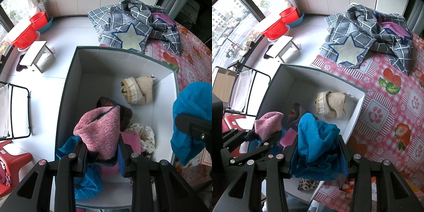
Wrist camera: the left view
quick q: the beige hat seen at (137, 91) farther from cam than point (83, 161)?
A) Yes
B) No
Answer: A
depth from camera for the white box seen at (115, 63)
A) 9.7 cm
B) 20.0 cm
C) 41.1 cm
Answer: B
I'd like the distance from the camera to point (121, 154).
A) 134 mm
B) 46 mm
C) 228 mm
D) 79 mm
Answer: D
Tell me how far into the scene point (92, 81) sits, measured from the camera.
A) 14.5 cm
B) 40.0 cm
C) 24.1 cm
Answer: C
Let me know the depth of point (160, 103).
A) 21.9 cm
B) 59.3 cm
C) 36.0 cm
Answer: A
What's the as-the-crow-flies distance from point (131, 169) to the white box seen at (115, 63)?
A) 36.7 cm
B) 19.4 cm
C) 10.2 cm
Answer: B
